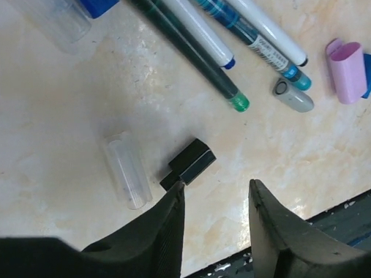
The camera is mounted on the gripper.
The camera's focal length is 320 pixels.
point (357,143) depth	27.2 cm
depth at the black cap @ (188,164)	17.3 cm
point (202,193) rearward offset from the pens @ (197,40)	4.7 cm
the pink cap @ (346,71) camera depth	20.2 cm
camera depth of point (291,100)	19.6 cm
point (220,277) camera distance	23.9 cm
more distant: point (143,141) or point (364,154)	point (364,154)
